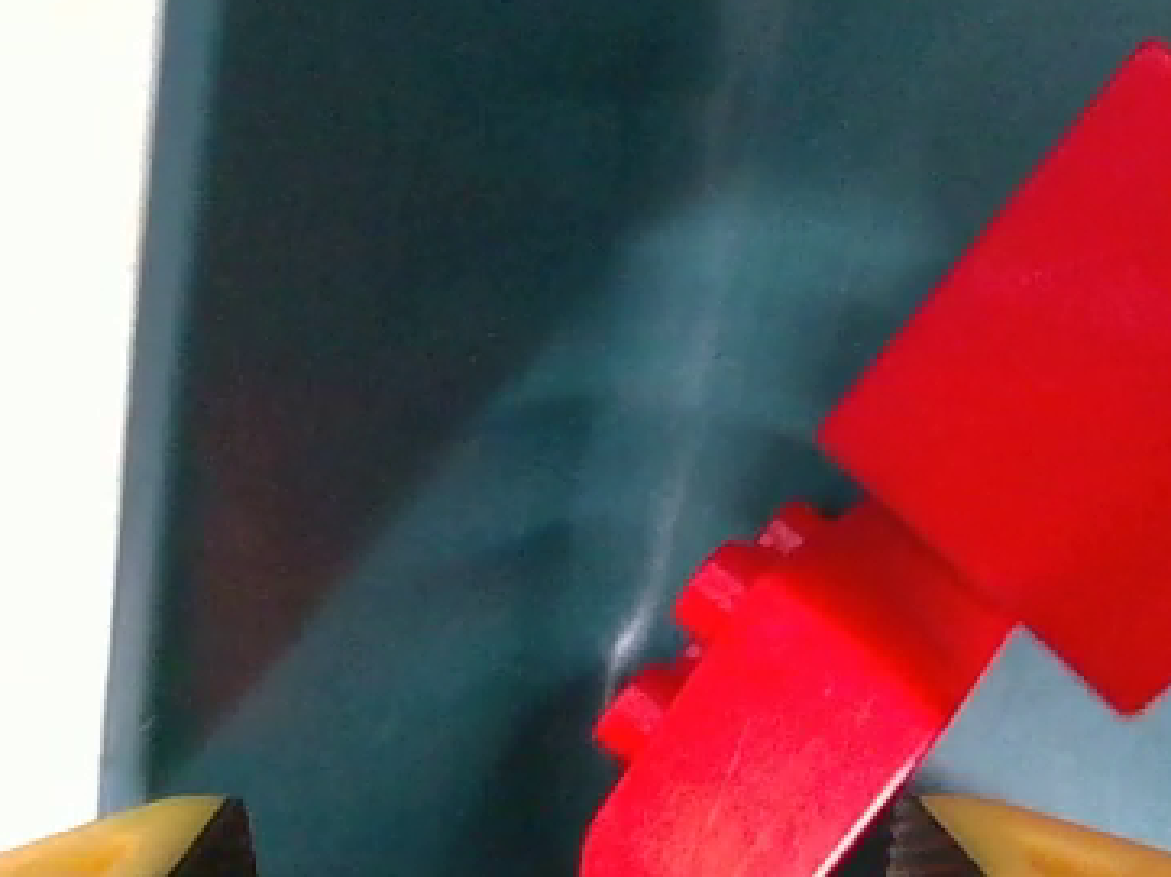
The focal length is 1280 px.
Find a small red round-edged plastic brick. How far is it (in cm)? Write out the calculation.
Pixel: (777, 804)
Edge pixels: (635, 682), (845, 850)
Span in the image = sqrt((845 - 635)^2 + (850 - 682)^2) = 269 px
Actual span: about 2.3 cm
Distance from the camera = focal length * actual span / span in the image = 1280 * 2.3 / 269 = 10.9 cm
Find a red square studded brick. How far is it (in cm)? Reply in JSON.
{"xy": [1166, 399], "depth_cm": 8.8}
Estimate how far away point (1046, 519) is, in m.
0.094
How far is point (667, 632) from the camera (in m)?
0.146
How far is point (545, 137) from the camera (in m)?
0.115
